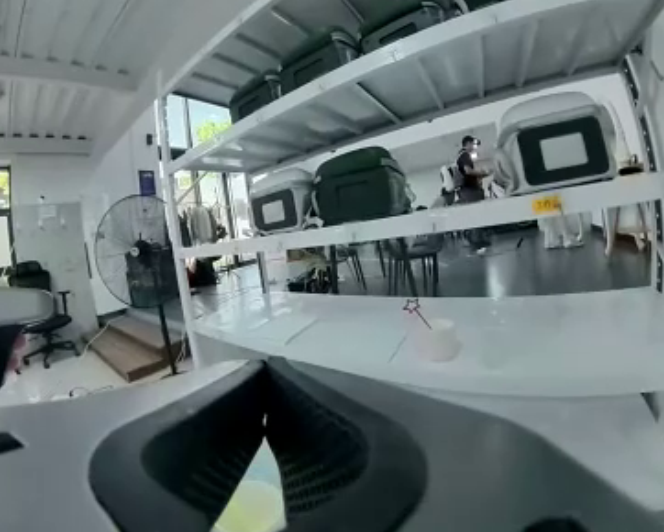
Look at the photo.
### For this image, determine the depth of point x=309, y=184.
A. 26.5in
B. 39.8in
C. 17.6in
B. 39.8in

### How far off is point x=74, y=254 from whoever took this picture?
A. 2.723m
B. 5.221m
A. 2.723m

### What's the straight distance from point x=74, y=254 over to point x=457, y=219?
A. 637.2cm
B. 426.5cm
B. 426.5cm

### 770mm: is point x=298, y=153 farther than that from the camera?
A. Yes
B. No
A. Yes

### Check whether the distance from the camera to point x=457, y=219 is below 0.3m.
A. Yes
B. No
B. No

